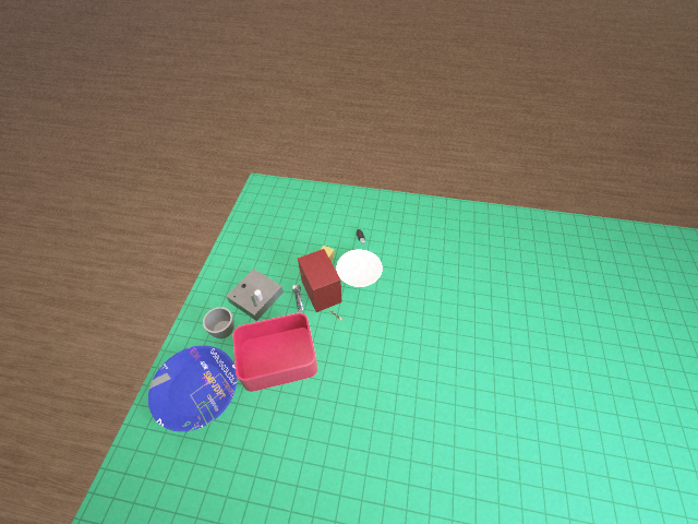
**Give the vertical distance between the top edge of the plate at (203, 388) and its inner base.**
0.6 inches.

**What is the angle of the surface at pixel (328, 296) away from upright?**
0°.

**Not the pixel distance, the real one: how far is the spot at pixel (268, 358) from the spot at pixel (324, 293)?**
6.3 inches.

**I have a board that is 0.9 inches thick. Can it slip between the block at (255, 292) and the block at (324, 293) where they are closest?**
Yes.

